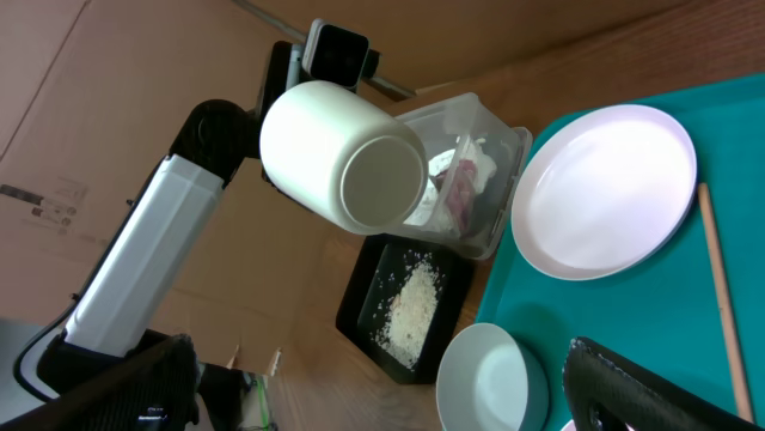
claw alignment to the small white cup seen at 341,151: 0.7 in left, 1.0 in up
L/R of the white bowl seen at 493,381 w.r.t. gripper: right
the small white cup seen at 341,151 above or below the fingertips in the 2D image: above
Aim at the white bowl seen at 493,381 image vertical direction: down
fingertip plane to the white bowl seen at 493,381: 9.0 in
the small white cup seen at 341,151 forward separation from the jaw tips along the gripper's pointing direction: 3.7 in
